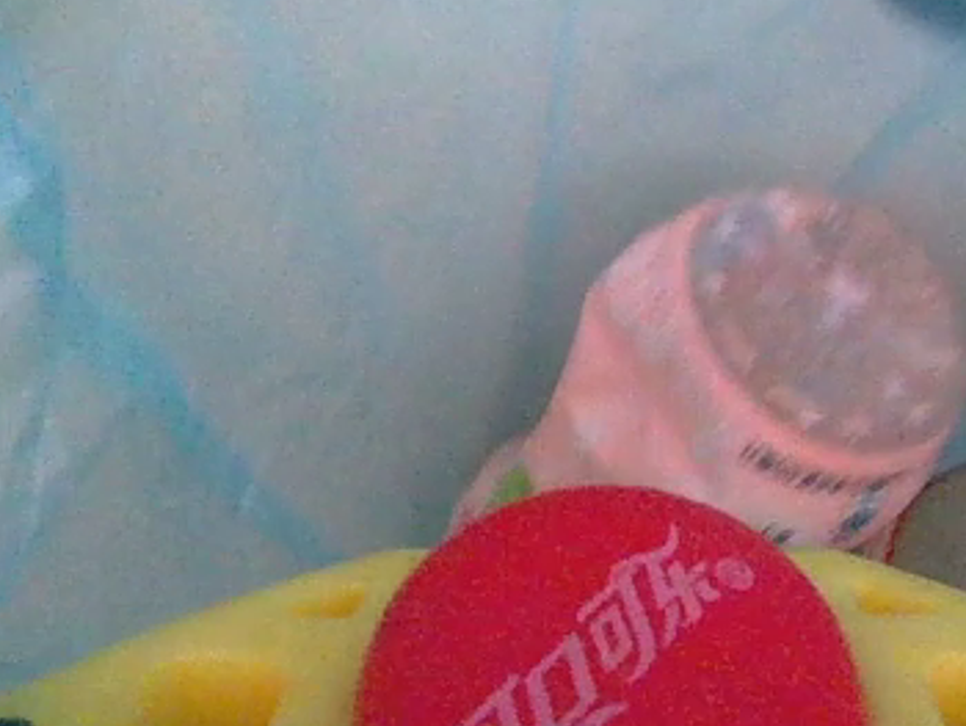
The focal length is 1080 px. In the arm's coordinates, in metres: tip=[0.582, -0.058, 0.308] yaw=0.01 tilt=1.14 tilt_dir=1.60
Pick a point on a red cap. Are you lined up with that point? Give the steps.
Red cap: at (614, 691)
Going straight down, the gripper lands at: (599, 614)
Error right in the image ~ 0.003 m
Error up in the image ~ -0.014 m
Image right, in the arm's axes = (cos(yaw), sin(yaw)) = (cos(0.01), sin(0.01)) = (1.000, 0.010)
Image up, in the arm's axes = (-sin(yaw), cos(yaw)) = (-0.010, 1.000)
Move = error right * image right + error up * image up = 0.003 * (1.000, 0.010) + (-0.014) * (-0.010, 1.000) = (0.003, -0.014) m
Goal = tip + move = (0.582, -0.058) + (0.003, -0.014) = (0.585, -0.072) m
Length of the move = sqrt(0.003**2 + (-0.014)**2) = 0.014 m
Lined up (within 0.02 m)? 0.014 < 0.02, so yes
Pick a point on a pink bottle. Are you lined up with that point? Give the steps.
Pink bottle: at (765, 365)
Going straight down, the gripper lands at: (599, 614)
Error right in the image ~ 0.026 m
Error up in the image ~ 0.062 m
Image right, in the arm's axes = (cos(yaw), sin(yaw)) = (cos(0.01), sin(0.01)) = (1.000, 0.010)
Image up, in the arm's axes = (-sin(yaw), cos(yaw)) = (-0.010, 1.000)
Move = error right * image right + error up * image up = 0.026 * (1.000, 0.010) + 0.062 * (-0.010, 1.000) = (0.025, 0.062) m
Goal = tip + move = (0.582, -0.058) + (0.025, 0.062) = (0.607, 0.004) m
Length of the move = sqrt(0.025**2 + 0.062**2) = 0.067 m
Lined up (within 0.02 m)? 0.067 >= 0.02, so no
